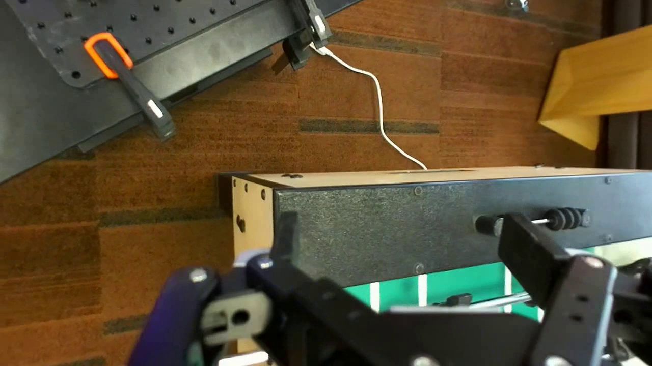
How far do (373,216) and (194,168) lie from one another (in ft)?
3.342

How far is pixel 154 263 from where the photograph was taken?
1303 millimetres

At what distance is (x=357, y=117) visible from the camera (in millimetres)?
1573

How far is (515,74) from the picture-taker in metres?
1.974

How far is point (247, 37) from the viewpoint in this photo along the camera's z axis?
0.454 metres

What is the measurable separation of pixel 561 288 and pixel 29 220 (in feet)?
4.771

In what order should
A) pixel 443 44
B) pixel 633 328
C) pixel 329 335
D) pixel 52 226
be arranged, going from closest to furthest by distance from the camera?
1. pixel 329 335
2. pixel 633 328
3. pixel 52 226
4. pixel 443 44

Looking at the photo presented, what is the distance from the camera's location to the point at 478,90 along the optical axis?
1.870m

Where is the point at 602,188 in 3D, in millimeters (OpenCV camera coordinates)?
(470, 8, 645)

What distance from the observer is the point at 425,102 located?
5.684 feet

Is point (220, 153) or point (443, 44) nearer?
point (220, 153)

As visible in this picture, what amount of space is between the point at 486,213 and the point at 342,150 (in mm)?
1049

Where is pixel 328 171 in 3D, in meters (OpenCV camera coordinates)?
(-0.002, -0.051, 1.534)

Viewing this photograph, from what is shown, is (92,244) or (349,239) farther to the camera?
(92,244)

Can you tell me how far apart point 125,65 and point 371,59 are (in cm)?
133.1

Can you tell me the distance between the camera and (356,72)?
5.109ft

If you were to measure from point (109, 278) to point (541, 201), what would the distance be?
4.249ft

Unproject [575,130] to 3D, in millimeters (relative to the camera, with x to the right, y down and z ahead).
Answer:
(1436, -310, 2183)

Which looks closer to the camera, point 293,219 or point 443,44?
point 293,219

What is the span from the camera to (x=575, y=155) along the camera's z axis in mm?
2220

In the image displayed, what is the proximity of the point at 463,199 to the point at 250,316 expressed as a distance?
451 millimetres

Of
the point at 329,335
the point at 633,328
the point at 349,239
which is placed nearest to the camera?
the point at 329,335

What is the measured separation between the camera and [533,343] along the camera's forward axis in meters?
0.076
